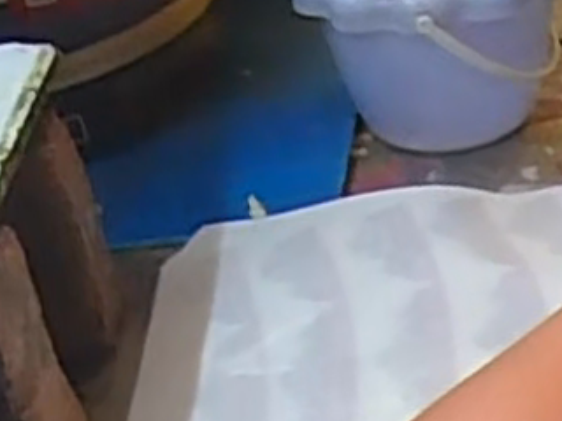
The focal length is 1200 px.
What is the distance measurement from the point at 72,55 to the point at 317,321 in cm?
21.5

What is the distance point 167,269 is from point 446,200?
15.2 centimetres

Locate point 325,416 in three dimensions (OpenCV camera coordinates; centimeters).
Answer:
(2.0, 9.0, 52.6)

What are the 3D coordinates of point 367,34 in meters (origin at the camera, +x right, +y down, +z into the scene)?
(0.044, -0.090, 0.608)

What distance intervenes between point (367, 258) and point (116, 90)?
204mm

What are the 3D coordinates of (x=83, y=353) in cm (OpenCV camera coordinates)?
(-8.9, 6.5, 57.0)

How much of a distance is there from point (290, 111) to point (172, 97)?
73 mm

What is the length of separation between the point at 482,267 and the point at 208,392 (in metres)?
0.144

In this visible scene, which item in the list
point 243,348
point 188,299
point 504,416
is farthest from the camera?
point 188,299

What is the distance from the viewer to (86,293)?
22.24 inches

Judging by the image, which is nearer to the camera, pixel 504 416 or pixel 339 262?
pixel 504 416

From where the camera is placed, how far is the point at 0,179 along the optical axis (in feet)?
1.612

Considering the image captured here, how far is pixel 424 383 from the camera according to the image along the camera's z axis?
1.777 feet

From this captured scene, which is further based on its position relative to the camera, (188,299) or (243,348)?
(188,299)

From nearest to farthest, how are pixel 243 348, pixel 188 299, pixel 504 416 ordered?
pixel 504 416 < pixel 243 348 < pixel 188 299

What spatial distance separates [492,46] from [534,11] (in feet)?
0.095

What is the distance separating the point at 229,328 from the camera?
0.594 m

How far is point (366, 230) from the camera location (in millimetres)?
622

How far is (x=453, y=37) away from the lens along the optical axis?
1.979ft

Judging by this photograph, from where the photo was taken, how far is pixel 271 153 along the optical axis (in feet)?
2.371

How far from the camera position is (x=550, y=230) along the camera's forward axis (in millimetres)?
605

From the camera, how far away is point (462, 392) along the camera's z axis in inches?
11.22
